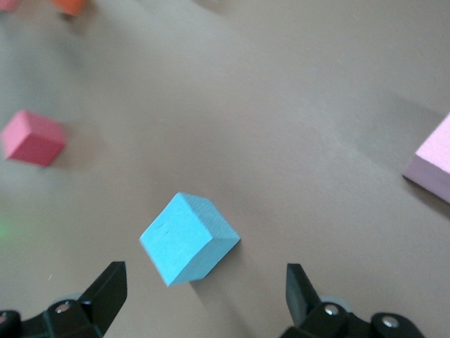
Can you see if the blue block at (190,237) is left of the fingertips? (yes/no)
Yes
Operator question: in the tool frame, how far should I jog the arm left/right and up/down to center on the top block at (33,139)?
28.4 centimeters to the left / 7.8 centimeters up
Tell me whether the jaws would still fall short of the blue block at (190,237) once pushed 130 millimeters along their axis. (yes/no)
No
